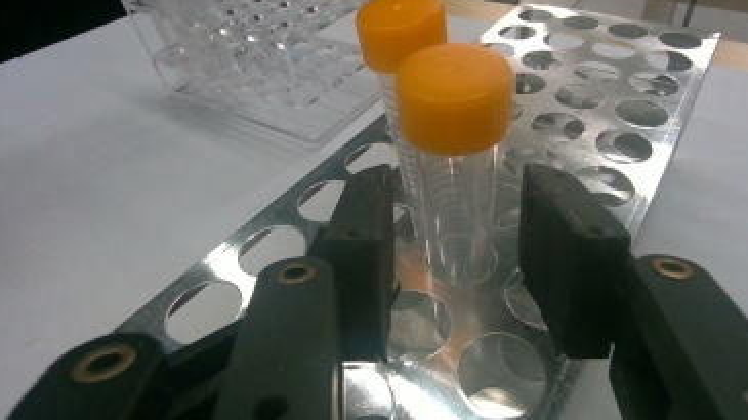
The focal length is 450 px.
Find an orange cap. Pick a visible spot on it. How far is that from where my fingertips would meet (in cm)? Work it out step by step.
Where the fingertips would meet: at (461, 232), depth: about 11.2 cm
Orange cap: at (453, 78), depth: about 7.6 cm
Ahead = object depth - fingertip depth = 7.6 - 11.2 = -3.6 cm
Right of the fingertips: about -0.4 cm
Down from the fingertips: about -2.8 cm
Total distance = sqrt(ahead^2 + right^2 + down^2) = sqrt((-3.6)^2 + (-0.4)^2 + (-2.8)^2) = 4.6 cm
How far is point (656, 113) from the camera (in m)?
0.163
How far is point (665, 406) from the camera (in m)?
0.065
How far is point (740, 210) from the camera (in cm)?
22.7
